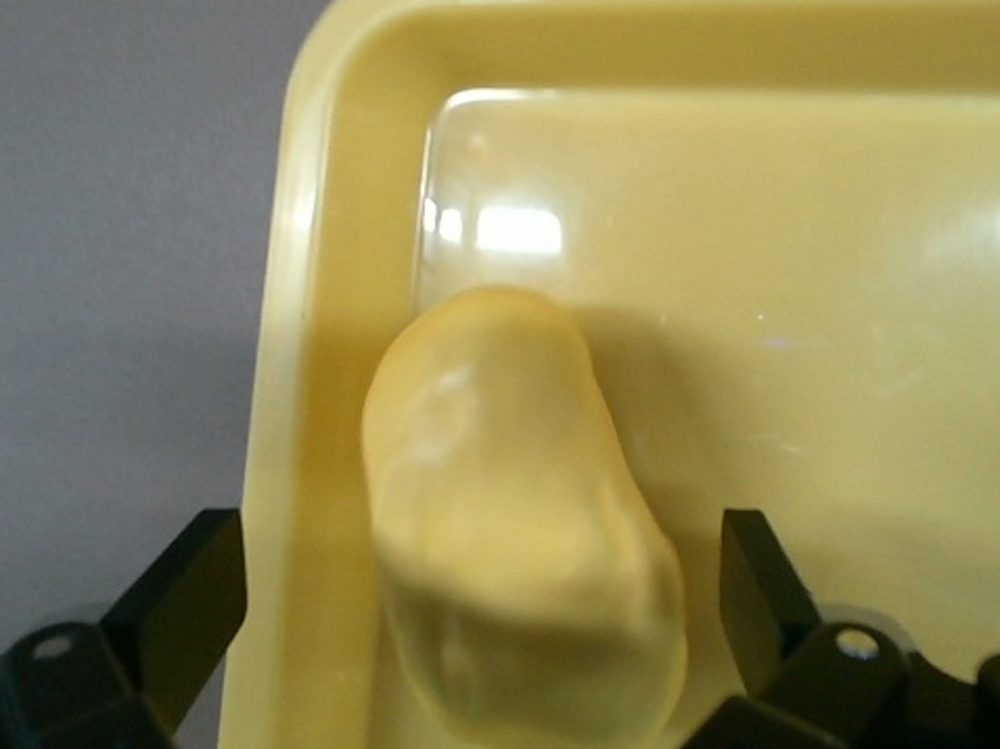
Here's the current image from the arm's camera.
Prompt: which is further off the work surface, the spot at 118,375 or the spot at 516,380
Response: The spot at 516,380.

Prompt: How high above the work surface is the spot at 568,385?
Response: Roughly 2.3 centimetres.

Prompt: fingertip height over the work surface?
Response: Roughly 3.5 centimetres.

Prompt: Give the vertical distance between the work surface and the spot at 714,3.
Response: Roughly 1.7 centimetres.

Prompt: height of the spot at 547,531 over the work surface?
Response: Roughly 3.3 centimetres.

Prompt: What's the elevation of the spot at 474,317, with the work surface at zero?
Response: Roughly 3.0 centimetres.

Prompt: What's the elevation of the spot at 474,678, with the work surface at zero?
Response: Roughly 3.4 centimetres.

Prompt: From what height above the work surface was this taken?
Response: Roughly 19.0 centimetres.

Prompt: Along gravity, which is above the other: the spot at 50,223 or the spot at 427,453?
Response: The spot at 427,453.

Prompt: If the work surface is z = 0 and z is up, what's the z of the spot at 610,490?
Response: Roughly 2.5 centimetres.

